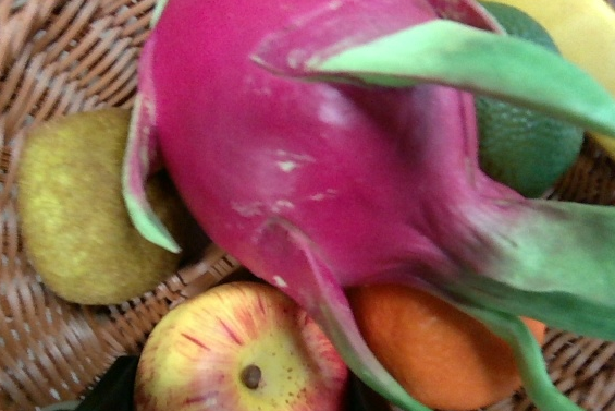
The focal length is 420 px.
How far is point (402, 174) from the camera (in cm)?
10.1
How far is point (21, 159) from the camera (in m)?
0.14
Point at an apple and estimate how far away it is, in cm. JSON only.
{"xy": [241, 391], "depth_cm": 12.4}
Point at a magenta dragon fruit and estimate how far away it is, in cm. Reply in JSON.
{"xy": [304, 110], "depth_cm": 9.6}
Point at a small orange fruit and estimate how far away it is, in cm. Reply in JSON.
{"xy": [439, 351], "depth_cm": 13.3}
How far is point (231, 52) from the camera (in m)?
0.10
